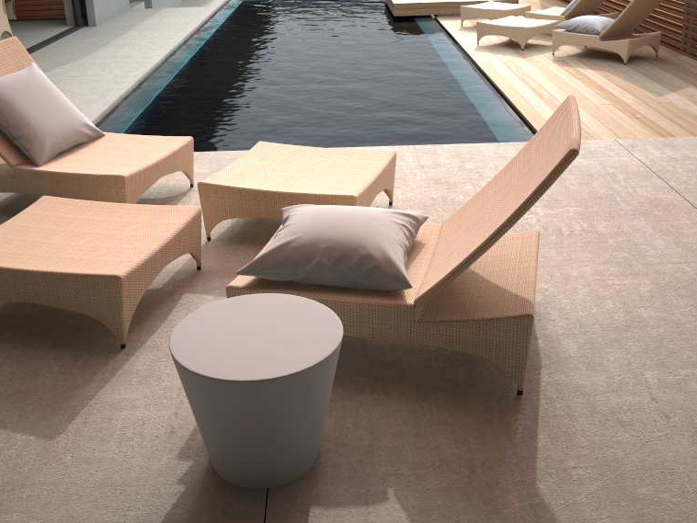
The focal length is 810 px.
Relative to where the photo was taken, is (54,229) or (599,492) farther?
(54,229)

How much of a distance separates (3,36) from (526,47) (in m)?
7.71

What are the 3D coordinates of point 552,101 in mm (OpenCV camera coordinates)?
(1885, -1477, 7412)

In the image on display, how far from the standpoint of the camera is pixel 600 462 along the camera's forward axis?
2357 millimetres

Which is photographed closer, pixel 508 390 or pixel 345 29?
pixel 508 390

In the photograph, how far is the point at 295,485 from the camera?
2302 mm

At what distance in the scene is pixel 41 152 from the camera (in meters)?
4.09

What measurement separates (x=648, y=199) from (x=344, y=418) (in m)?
2.40

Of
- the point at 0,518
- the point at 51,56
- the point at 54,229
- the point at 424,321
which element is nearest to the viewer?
the point at 0,518

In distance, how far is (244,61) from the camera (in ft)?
31.8

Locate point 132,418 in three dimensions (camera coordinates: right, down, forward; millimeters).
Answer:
(-672, 485, 2600)

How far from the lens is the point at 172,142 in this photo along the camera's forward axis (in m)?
4.39

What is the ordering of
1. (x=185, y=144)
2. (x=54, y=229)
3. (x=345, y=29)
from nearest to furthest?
1. (x=54, y=229)
2. (x=185, y=144)
3. (x=345, y=29)

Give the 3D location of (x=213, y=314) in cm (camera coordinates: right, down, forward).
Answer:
(-39, 15, 237)

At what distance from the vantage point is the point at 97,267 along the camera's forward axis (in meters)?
2.95

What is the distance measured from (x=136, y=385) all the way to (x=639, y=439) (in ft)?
5.21

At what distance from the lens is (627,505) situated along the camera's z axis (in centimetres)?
220

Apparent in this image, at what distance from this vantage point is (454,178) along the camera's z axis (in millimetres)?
4589

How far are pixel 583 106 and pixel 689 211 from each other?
3403 millimetres

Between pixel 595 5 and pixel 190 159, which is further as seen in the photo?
pixel 595 5

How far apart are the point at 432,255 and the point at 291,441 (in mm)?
1004

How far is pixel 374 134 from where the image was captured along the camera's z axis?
6.58 metres

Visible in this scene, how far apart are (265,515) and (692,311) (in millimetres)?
1842
